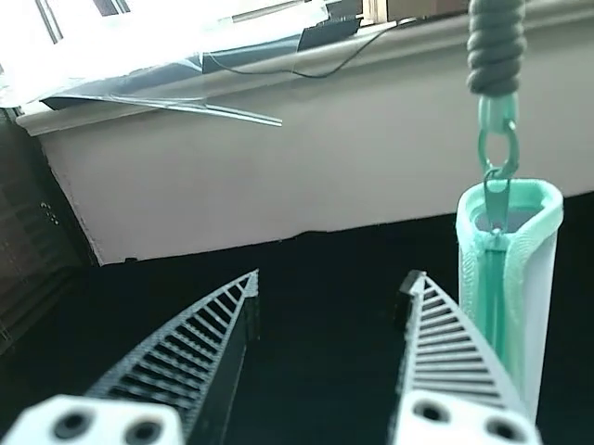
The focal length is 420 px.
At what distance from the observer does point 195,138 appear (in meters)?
0.683

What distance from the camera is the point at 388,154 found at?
655mm

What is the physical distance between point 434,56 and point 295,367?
45.0cm

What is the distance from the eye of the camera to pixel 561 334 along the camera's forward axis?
39.2 centimetres

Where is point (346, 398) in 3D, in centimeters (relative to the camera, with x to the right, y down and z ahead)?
(4.5, 16.2, 38.7)

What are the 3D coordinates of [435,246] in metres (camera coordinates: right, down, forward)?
(0.189, 0.033, 0.572)

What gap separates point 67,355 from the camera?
1.853 ft

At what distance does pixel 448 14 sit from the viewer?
555 mm

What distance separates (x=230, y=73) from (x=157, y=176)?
21.6 centimetres

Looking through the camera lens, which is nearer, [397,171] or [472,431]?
[472,431]

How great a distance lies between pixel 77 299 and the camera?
69.3 cm

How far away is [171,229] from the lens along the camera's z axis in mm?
756

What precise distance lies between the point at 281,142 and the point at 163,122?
0.192 meters

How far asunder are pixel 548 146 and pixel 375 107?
254 millimetres

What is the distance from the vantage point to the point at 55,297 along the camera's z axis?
69.8 cm

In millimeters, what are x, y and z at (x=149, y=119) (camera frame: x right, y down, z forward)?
(-236, -165, 673)

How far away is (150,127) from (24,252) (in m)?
0.283

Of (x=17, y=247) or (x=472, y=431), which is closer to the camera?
(x=472, y=431)

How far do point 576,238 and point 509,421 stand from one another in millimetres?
531

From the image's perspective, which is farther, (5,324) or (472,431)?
(5,324)

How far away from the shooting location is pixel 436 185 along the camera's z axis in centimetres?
66.4
